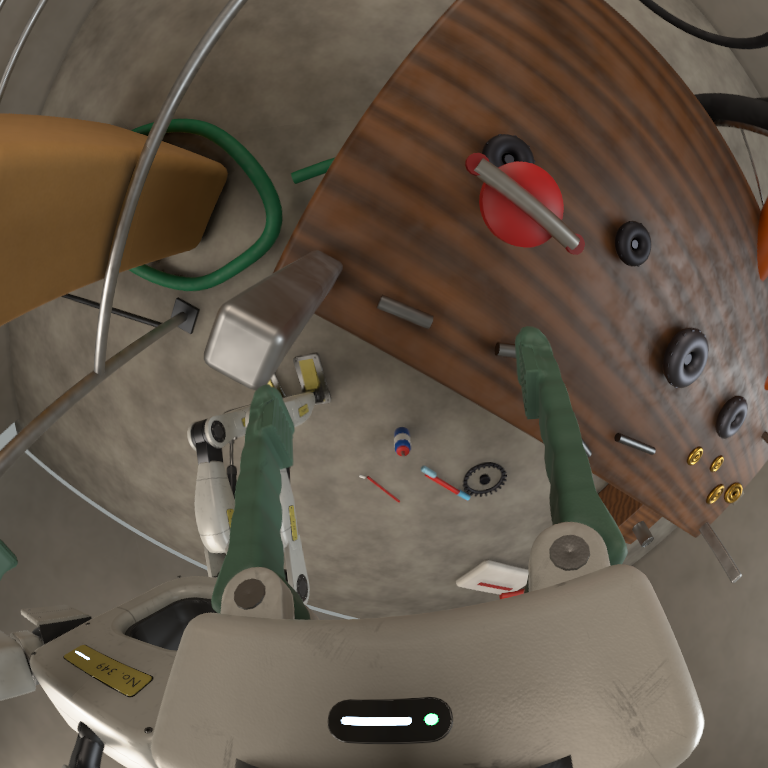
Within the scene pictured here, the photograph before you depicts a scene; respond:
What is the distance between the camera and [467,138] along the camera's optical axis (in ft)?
1.076

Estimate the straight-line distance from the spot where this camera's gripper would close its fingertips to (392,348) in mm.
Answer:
291

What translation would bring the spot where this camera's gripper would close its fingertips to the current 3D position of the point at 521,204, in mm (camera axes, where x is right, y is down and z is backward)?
(119, -163, -86)

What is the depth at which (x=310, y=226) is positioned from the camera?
1.262ft

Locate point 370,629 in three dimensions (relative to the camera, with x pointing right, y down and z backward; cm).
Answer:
(-0.2, 4.3, -4.9)

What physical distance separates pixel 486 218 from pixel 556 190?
3.18 inches

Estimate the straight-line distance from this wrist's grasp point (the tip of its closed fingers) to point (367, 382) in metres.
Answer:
1.195

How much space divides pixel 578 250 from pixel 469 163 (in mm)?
137

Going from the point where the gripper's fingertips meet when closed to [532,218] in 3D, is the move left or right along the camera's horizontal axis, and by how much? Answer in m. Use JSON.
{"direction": "right", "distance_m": 0.133}

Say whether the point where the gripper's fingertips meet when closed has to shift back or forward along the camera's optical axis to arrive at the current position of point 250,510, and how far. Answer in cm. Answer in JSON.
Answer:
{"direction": "back", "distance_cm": 7.6}

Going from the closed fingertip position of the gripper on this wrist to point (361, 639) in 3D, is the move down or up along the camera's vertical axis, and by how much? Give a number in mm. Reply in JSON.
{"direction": "down", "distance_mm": 45}

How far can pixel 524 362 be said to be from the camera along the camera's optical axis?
13.7cm

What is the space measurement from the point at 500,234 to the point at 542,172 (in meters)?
0.080

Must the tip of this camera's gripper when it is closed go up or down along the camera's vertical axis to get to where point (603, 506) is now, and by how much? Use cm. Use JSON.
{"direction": "down", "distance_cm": 3.2}

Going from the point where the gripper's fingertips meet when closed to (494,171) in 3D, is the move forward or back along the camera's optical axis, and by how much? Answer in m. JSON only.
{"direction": "forward", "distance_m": 0.070}

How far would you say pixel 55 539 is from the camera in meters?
1.493

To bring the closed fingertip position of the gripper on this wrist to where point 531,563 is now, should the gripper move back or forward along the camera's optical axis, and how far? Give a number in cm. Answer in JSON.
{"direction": "back", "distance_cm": 11.6}

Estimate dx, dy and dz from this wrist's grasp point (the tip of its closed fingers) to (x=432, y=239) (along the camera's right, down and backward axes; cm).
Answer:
(5.3, -17.9, -21.6)

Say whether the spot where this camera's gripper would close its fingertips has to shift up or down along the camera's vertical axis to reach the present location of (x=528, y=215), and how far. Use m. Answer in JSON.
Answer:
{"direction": "up", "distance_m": 0.158}

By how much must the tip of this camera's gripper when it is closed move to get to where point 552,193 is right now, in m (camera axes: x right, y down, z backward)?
(0.155, -0.183, -0.086)
